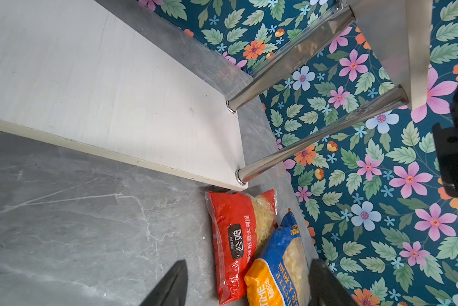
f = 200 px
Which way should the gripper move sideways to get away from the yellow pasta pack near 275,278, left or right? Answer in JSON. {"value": "left"}
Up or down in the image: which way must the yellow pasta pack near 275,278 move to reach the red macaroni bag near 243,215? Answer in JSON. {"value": "up"}
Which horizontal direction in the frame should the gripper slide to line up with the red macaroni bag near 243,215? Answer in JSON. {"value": "left"}
